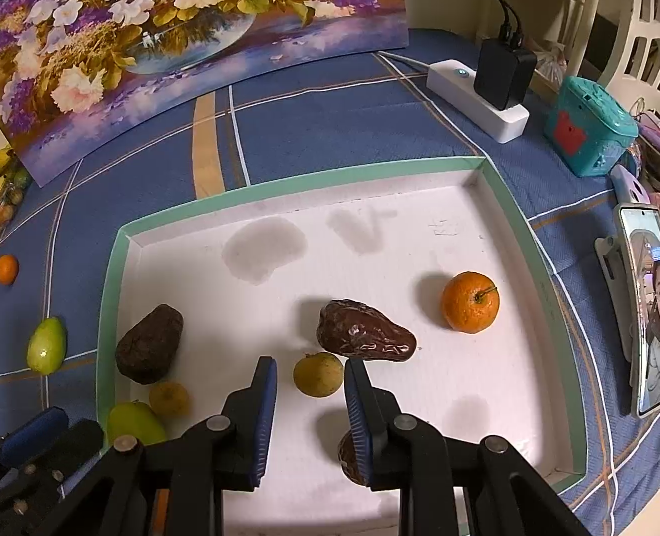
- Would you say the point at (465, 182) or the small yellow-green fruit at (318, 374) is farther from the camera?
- the point at (465, 182)
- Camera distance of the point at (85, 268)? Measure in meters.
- 0.22 m
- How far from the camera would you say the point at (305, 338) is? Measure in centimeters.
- 18 cm
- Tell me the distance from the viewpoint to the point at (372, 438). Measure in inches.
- 3 in
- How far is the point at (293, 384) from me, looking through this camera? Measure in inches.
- 7 in
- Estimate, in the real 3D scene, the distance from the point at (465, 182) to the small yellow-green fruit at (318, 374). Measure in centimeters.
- 18 cm
